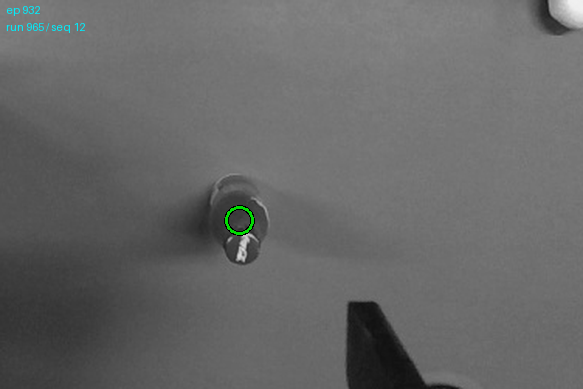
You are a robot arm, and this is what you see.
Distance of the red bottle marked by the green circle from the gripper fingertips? The gap is 322mm.
